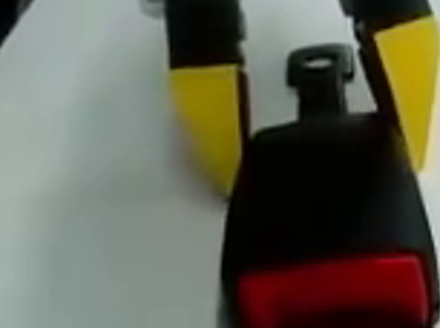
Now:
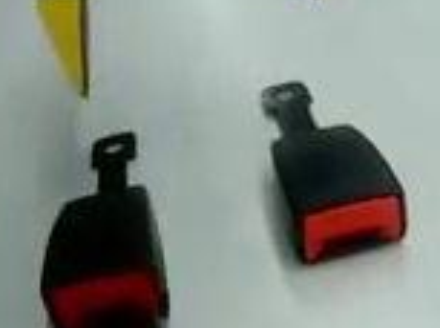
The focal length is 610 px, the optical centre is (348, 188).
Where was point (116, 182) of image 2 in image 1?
[326, 108]
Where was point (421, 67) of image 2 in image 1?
out of view
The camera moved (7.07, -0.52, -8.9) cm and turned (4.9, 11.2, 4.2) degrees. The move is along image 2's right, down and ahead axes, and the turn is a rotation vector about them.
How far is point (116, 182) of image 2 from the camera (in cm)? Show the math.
In image 1: (326, 108)
Lens distortion: too large to triangulate
Depth ≈ 31.1 cm
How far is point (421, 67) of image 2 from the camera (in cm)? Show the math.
In image 1: out of view, so can't triangulate
Depth ≈ 41.1 cm
